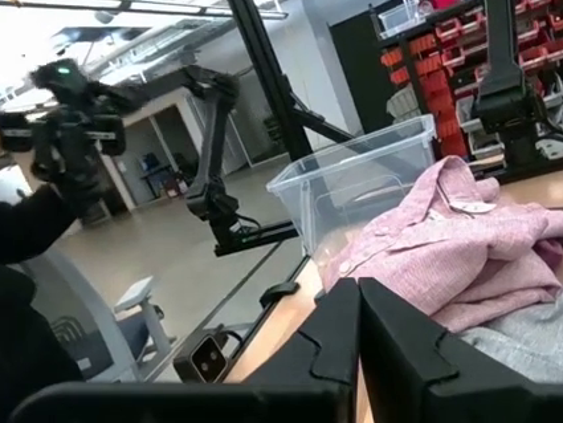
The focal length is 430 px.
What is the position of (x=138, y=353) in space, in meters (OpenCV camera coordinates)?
(-0.536, 0.535, 1.632)

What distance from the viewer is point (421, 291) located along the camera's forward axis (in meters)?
0.343

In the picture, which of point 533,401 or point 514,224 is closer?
point 533,401

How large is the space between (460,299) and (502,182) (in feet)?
1.382

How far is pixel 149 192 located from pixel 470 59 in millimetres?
4088

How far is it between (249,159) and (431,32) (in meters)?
2.574

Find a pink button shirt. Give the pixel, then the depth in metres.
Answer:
[469,239], 0.349 metres

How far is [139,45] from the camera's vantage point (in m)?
5.417

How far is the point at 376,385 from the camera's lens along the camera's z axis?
0.081m

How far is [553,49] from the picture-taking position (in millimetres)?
2228

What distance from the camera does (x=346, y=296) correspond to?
8.9 cm

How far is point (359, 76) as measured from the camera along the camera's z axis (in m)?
3.657

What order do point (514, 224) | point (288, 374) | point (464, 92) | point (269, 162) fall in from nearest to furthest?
point (288, 374) → point (514, 224) → point (464, 92) → point (269, 162)

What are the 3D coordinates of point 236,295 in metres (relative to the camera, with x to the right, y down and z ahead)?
(-0.378, 0.716, 3.675)

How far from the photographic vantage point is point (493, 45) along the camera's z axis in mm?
674

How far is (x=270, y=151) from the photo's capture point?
496.7 centimetres

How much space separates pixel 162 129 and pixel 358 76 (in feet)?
8.984

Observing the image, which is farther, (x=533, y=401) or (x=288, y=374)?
(x=288, y=374)
